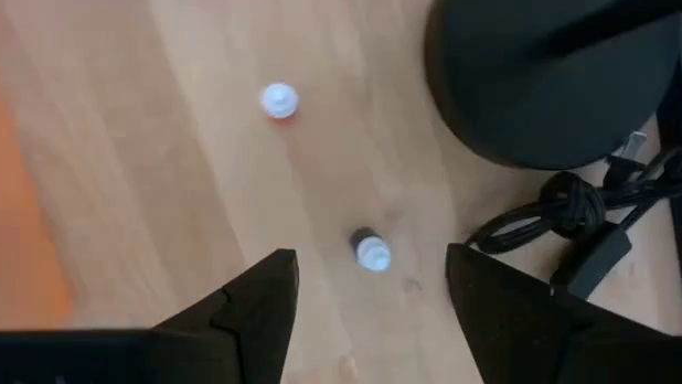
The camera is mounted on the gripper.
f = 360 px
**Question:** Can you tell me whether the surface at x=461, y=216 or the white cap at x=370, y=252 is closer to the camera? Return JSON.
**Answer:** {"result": "white cap at x=370, y=252"}

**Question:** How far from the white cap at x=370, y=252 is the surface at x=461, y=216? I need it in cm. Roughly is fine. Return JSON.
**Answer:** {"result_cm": 8}

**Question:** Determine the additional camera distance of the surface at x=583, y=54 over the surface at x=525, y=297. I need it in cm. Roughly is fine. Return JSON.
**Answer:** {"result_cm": 13}

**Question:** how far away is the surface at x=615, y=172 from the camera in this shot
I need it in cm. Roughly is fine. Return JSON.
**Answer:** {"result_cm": 21}

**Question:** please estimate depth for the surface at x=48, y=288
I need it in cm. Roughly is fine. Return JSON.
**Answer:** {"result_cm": 20}

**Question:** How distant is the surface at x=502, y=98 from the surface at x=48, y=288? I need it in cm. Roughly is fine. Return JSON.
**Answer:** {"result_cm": 28}

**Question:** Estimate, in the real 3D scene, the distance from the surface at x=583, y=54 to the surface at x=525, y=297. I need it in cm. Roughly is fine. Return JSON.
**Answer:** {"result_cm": 19}

